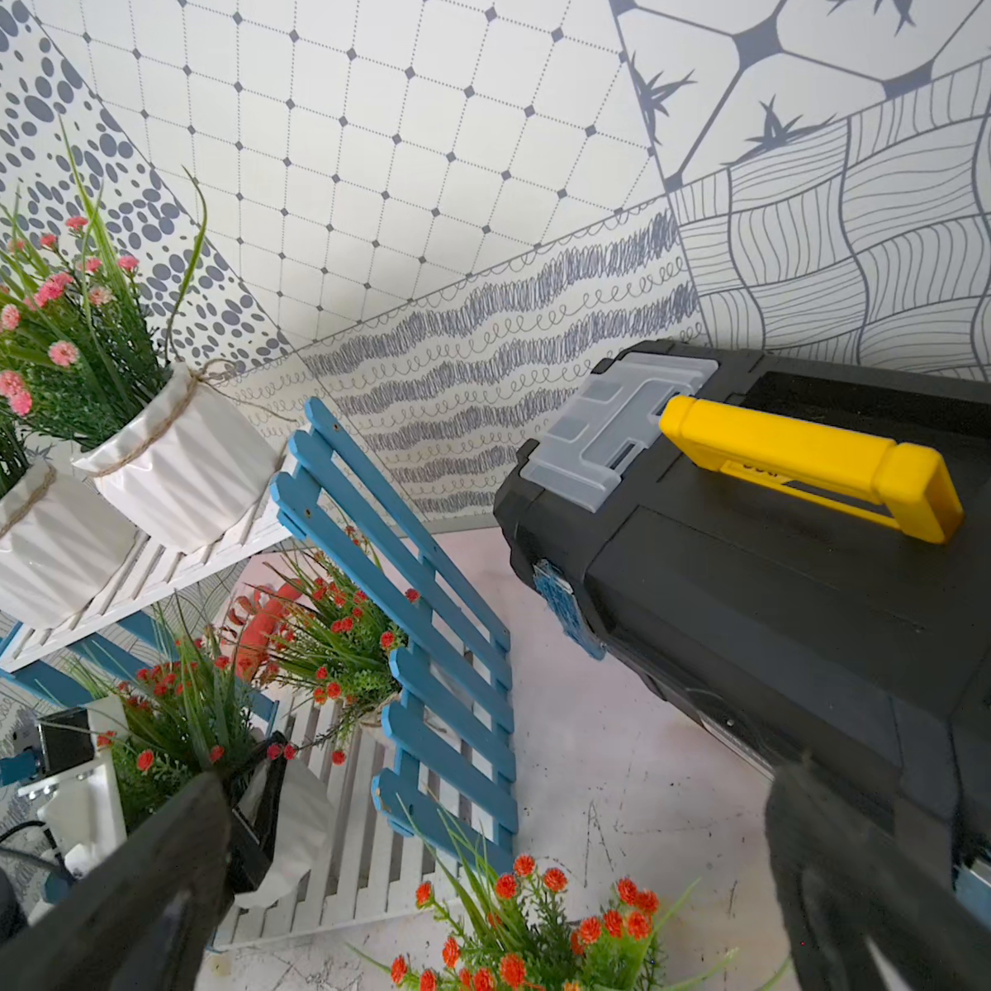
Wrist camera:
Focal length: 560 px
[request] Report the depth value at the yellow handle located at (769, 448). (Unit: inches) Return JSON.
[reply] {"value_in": 9.7}
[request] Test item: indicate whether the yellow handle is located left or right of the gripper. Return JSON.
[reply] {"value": "right"}
